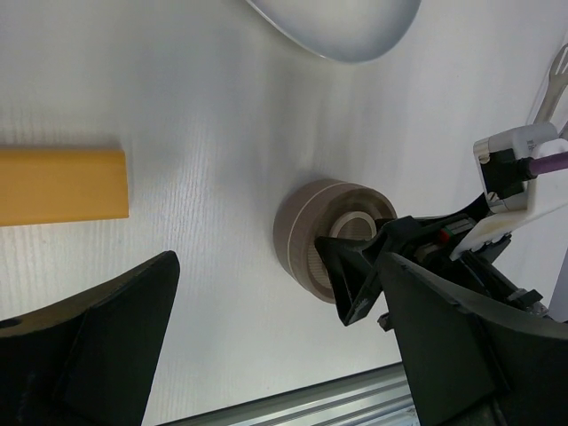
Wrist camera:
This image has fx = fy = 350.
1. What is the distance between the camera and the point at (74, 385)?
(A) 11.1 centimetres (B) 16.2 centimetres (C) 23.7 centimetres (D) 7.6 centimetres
(D) 7.6 centimetres
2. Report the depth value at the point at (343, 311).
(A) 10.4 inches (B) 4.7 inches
(A) 10.4 inches
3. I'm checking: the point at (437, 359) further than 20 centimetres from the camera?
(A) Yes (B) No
(B) No
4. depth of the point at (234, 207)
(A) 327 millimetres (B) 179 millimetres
(A) 327 millimetres
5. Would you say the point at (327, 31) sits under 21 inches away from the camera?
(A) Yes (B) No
(A) Yes
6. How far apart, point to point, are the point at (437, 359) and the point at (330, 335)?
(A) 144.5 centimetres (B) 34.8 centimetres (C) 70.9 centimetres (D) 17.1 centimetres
(B) 34.8 centimetres
